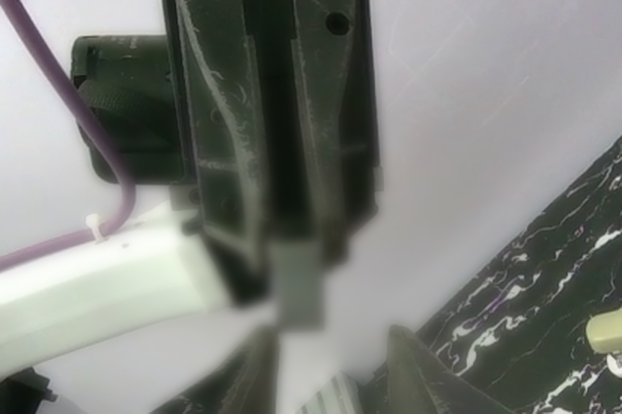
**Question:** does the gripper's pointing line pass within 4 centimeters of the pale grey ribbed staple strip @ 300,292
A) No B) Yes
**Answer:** B) Yes

